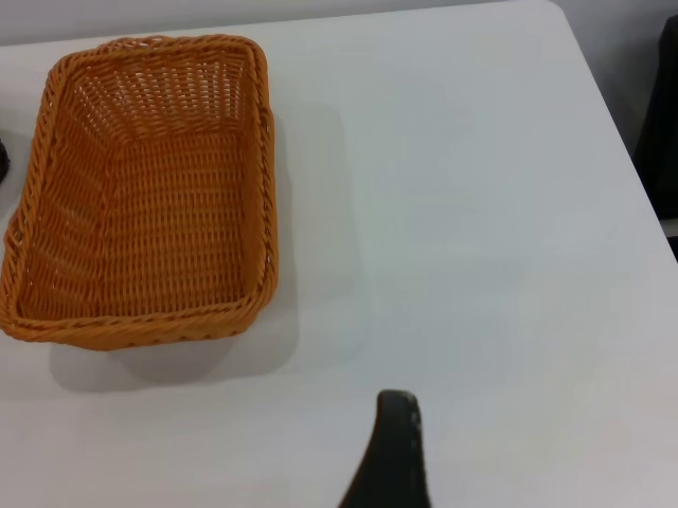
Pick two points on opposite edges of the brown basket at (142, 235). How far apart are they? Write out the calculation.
Real span ~ 19.8 cm
Edges: (22, 197), (273, 189)
Span in the image = sqrt((273 - 22)**2 + (197 - 189)**2) = 251 px
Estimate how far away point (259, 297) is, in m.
0.43
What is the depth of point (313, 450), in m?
0.47
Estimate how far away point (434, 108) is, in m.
0.65
